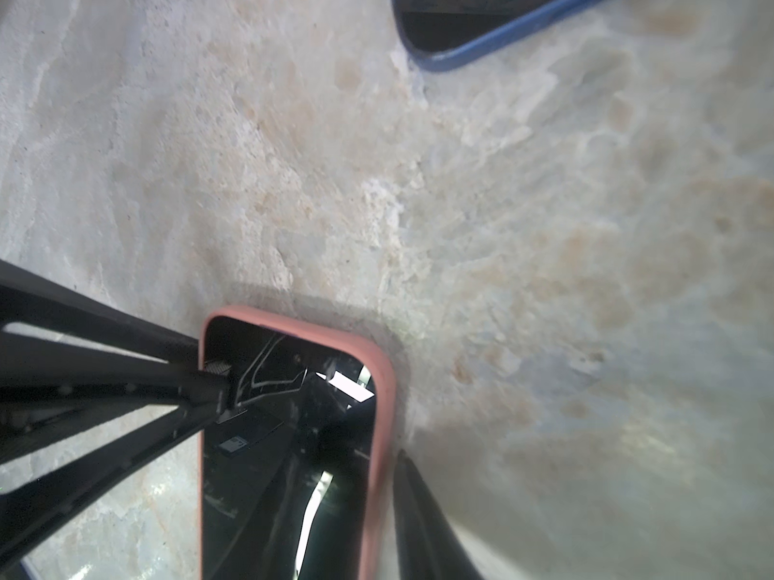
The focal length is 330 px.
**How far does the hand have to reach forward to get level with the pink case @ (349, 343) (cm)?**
1.5 cm along the approach axis.

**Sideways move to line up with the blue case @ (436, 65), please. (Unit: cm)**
2.4 cm right, approximately.

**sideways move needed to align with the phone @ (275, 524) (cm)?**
That's 1.4 cm left.

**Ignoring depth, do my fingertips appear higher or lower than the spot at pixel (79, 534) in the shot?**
The fingertips are higher in the shot.

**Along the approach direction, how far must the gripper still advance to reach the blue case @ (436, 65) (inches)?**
Roughly 1.3 in ahead of the tips.

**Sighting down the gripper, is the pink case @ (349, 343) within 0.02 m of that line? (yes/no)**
No.

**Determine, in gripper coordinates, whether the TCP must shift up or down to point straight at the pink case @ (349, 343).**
It's up.

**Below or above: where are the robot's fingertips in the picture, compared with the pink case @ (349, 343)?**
In the picture, the robot's fingertips are below the pink case @ (349, 343).

